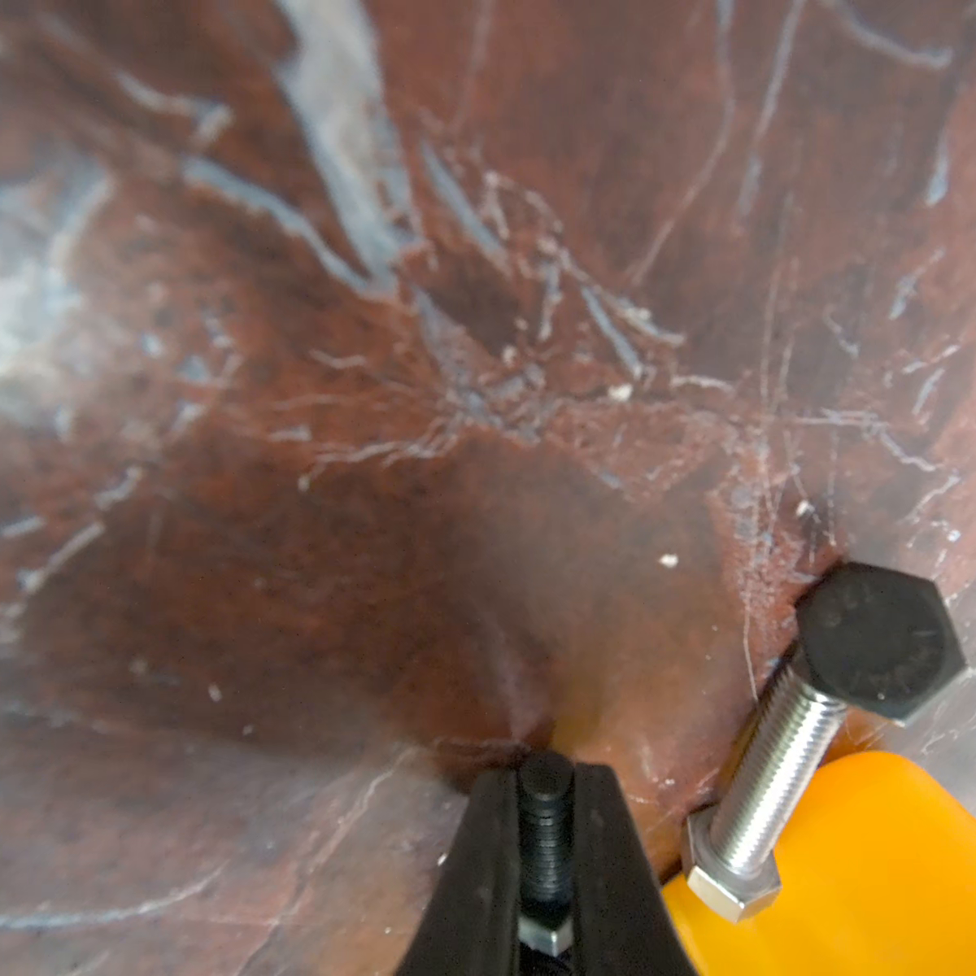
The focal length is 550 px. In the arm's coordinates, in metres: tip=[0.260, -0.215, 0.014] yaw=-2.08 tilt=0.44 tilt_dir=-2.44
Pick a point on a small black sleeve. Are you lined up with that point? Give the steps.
Small black sleeve: pixel (547, 834)
Spot straight below the gripper: (546, 796)
Offset right in the image ≈ -0.002 m
Offset up in the image ≈ 0.002 m
Image right, in the arm's axes = (cos(yaw), sin(yaw)) = (cos(-2.08), sin(-2.08)) = (-0.487, -0.873)
Image up, in the arm's axes = (-sin(yaw), cos(yaw)) = (0.873, -0.487)
Move = offset right * image right + offset up * image up = -0.002 * (-0.487, -0.873) + 0.002 * (0.873, -0.487) = (0.003, 0.001) m
Target = tip + move = (0.260, -0.215) + (0.003, 0.001) = (0.263, -0.214) m
Distance to move = sqrt(0.003^2 + 0.001^2) = 0.003 m
Lined up (within 0.02 m)? 0.003 < 0.02, so yes
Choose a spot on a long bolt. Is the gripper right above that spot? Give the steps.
Long bolt: pixel (782, 760)
Spot straight below the gripper: (546, 796)
Offset right in the image ≈ 0.052 m
Offset up in the image ≈ -0.016 m (as if seen from straight overhead; perspective puts the point's pixel above the landing spot)
Image right, in the arm's axes = (cos(yaw), sin(yaw)) = (cos(-2.08), sin(-2.08)) = (-0.487, -0.873)
Image up, in the arm's axes = (-sin(yaw), cos(yaw)) = (0.873, -0.487)
Move = offset right * image right + offset up * image up = 0.052 * (-0.487, -0.873) + (-0.016) * (0.873, -0.487) = (-0.039, -0.038) m
Target = tip + move = (0.260, -0.215) + (-0.039, -0.038) = (0.221, -0.253) m
Distance to move = sqrt((-0.039)^2 + (-0.038)^2) = 0.054 m
Lined up (within 0.02 m)? 0.054 >= 0.02, so no
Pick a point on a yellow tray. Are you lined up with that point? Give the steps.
Yellow tray: pixel (910, 862)
Spot straight below the gripper: (546, 796)
Offset right in the image ≈ 0.084 m
Offset up in the image ≈ -0.047 m
Image right, in the arm's axes = (cos(yaw), sin(yaw)) = (cos(-2.08), sin(-2.08)) = (-0.487, -0.873)
Image up, in the arm's axes = (-sin(yaw), cos(yaw)) = (0.873, -0.487)
Move = offset right * image right + offset up * image up = 0.084 * (-0.487, -0.873) + (-0.047) * (0.873, -0.487) = (-0.082, -0.050) m
Target = tip + move = (0.260, -0.215) + (-0.082, -0.050) = (0.178, -0.265) m
Distance to move = sqrt((-0.082)^2 + (-0.050)^2) = 0.096 m
Lined up (within 0.02 m)? 0.096 >= 0.02, so no
